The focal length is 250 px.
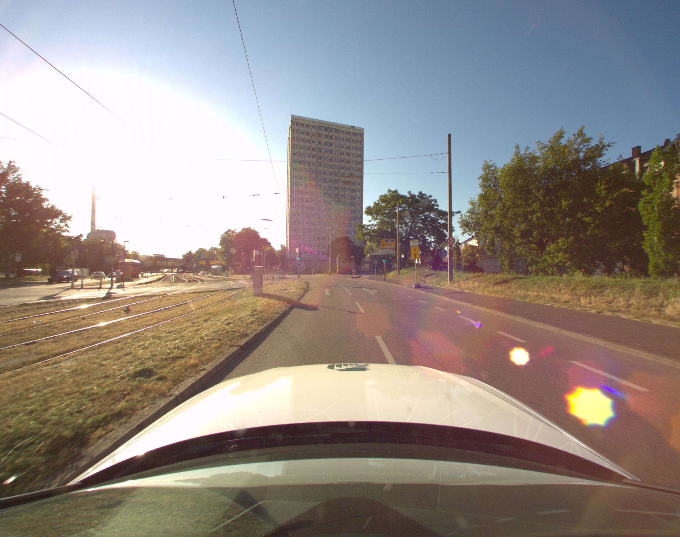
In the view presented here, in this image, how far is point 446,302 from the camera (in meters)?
11.2

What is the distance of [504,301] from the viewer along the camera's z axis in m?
10.4

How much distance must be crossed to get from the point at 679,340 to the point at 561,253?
48.5 feet

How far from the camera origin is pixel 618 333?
538 cm

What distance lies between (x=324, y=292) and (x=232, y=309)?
7.46m

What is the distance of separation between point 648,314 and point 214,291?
20486mm

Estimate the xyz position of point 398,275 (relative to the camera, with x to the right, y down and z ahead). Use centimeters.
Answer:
(712, 109, 3365)

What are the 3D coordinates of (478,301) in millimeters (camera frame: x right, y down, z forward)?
(5500, 1421, 10477)

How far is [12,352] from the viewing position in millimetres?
4729

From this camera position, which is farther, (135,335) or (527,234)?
(527,234)

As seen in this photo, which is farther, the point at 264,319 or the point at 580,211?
the point at 580,211

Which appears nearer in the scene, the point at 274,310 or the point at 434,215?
the point at 274,310

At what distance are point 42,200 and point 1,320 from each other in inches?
2175

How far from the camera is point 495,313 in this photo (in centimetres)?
839

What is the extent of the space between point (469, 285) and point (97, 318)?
57.4 ft

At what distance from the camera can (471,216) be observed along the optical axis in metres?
26.2

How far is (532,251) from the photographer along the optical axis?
917 inches

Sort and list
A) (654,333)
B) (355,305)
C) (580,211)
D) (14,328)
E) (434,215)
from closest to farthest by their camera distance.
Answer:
(654,333), (14,328), (355,305), (580,211), (434,215)

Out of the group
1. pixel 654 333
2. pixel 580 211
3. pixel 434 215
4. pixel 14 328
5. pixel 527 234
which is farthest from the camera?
pixel 434 215

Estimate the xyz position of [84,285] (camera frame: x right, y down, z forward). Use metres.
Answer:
(-23.31, 1.65, 22.77)

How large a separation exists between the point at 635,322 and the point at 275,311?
9880 mm

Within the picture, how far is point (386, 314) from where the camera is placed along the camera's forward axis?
328 inches

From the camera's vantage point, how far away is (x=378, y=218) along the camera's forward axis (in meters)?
52.9
